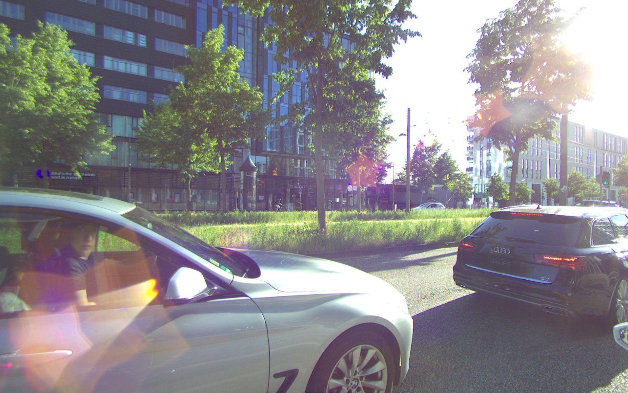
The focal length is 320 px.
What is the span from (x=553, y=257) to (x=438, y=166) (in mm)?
25766

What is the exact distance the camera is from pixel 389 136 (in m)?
23.6

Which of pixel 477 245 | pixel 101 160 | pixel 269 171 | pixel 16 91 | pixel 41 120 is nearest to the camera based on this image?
pixel 477 245

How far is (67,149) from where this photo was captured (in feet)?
80.3

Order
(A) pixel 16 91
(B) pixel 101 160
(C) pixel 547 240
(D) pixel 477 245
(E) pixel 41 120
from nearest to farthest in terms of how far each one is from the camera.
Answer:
(C) pixel 547 240
(D) pixel 477 245
(A) pixel 16 91
(E) pixel 41 120
(B) pixel 101 160

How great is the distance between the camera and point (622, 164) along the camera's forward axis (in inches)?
2047

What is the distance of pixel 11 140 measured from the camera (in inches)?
879

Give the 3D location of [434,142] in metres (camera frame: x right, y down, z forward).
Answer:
(16.14, -6.99, 43.34)

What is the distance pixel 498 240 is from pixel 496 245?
6 centimetres

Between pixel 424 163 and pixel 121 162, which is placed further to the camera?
pixel 424 163

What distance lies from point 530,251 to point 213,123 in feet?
56.9

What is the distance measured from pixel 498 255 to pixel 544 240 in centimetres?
54

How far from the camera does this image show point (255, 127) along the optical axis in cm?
2078

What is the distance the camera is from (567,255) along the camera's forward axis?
12.0 feet

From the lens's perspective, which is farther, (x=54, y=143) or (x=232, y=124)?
(x=54, y=143)

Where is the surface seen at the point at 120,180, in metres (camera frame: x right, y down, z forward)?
(-22.75, -1.86, 38.17)

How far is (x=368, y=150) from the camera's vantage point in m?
23.6

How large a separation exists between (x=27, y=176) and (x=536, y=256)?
4956 centimetres

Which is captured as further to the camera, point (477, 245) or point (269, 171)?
point (269, 171)

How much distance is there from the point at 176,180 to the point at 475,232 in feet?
137

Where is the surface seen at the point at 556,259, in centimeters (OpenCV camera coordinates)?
(275, 69, 364)

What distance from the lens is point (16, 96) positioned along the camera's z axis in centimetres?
1406

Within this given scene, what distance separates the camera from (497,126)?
1319cm
